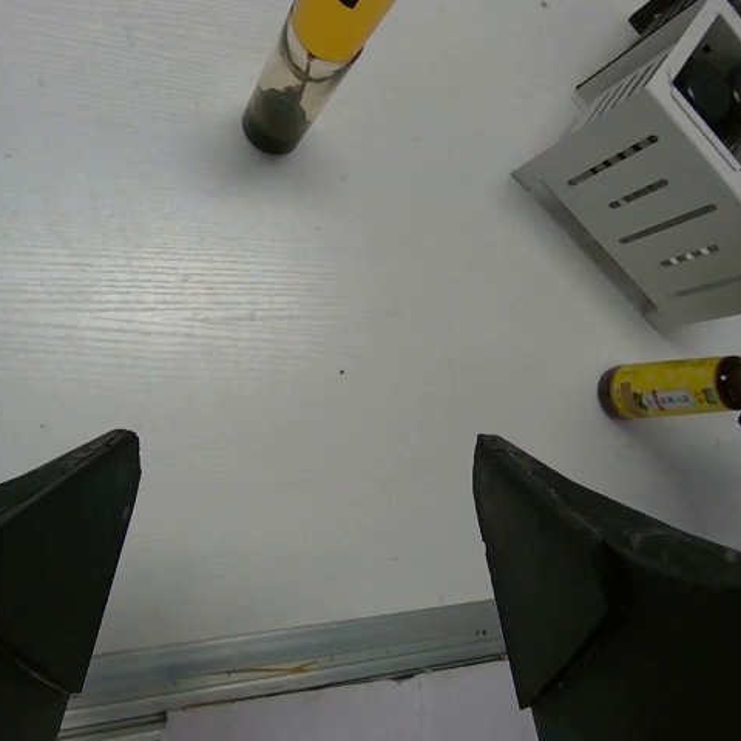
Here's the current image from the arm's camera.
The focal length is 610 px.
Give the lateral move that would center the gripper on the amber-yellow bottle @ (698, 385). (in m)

Close to 0.260 meters right.

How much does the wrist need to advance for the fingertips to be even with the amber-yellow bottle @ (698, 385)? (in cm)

The amber-yellow bottle @ (698, 385) is 17.7 centimeters ahead.

